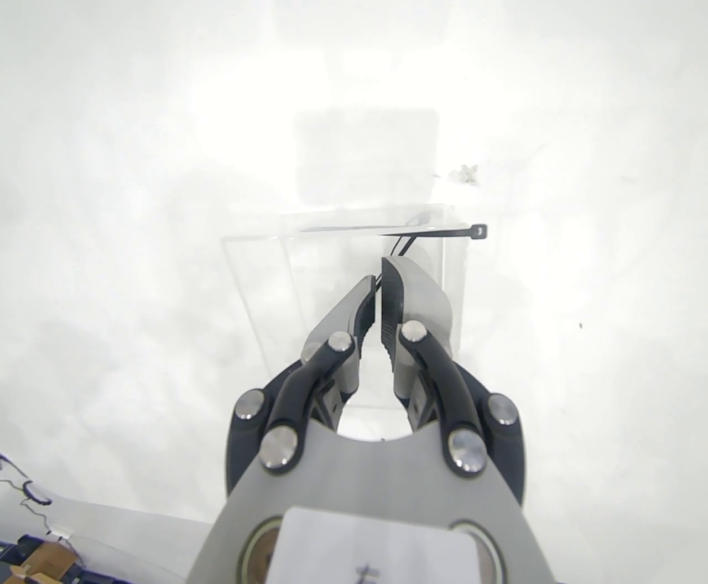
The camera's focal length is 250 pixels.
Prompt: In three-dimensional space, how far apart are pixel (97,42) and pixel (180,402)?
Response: It's about 247mm.

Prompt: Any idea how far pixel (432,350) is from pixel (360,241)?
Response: About 74mm.

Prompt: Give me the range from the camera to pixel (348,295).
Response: Its depth is about 111mm.

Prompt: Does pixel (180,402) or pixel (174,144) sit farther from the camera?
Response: Pixel (180,402).

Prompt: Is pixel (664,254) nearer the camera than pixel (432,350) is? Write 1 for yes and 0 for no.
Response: 0

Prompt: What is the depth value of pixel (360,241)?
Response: That's 136mm.

